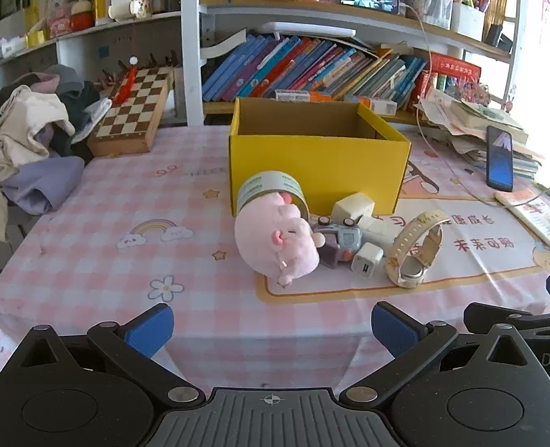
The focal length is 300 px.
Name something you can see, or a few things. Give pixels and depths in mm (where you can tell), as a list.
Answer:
- pink plush pig (277, 236): 265 mm
- open yellow cardboard box (313, 163): 377 mm
- chessboard (132, 114): 594 mm
- cream wristwatch (415, 248)
- toy car (340, 238): 334 mm
- white-and-green roll (269, 187): 326 mm

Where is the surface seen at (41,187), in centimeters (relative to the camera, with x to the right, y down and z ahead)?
(-38.4, -6.2, 39.2)

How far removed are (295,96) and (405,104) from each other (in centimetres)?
34.7

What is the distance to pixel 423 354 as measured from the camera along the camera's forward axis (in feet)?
0.236

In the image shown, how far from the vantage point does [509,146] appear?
21.85 inches

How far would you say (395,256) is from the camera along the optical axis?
0.298m

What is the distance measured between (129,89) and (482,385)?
2.621 feet

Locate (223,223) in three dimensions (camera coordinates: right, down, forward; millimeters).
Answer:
(-69, 0, 406)

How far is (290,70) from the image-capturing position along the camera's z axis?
2.443ft

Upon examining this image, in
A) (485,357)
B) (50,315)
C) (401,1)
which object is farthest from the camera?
(401,1)

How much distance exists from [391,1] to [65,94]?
824mm

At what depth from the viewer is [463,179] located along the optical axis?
1.869ft

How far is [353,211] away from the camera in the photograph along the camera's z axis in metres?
0.373

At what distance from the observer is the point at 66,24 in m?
0.564

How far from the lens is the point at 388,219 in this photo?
431mm

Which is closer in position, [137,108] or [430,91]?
[137,108]

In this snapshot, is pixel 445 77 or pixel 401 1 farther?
pixel 445 77

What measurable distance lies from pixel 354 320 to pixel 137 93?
0.674m
